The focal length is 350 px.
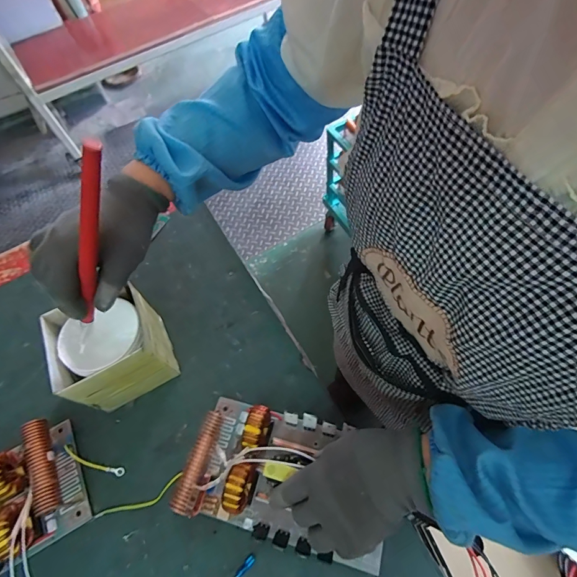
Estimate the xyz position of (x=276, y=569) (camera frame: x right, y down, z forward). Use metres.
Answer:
(-0.012, 0.297, 0.375)

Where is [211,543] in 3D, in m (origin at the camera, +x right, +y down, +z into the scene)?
(-0.086, 0.284, 0.395)

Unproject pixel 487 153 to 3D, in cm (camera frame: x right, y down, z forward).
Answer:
(9.8, -6.7, 16.9)

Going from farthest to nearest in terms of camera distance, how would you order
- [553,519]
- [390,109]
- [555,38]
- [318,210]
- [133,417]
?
[318,210] > [133,417] > [553,519] > [390,109] > [555,38]

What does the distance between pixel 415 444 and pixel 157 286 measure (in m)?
0.438

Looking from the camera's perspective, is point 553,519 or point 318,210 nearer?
point 553,519

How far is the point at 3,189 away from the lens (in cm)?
220.6

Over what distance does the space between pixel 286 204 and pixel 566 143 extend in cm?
156.5

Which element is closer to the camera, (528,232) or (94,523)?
(528,232)

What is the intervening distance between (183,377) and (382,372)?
10.82 inches

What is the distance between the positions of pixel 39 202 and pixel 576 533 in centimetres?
250.7

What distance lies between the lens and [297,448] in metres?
0.423

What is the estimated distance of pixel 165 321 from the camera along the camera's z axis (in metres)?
0.534

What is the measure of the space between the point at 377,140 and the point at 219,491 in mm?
409

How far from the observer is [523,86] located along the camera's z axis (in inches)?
6.13

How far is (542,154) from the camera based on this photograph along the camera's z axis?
15.5 centimetres

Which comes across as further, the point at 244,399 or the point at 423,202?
the point at 244,399

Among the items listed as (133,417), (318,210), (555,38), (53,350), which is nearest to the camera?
(555,38)

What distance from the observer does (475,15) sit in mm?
162

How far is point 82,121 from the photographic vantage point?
7.806 feet

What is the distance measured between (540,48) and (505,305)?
119 millimetres

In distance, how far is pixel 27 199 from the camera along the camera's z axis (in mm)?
2082

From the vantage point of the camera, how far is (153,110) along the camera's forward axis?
7.712 feet
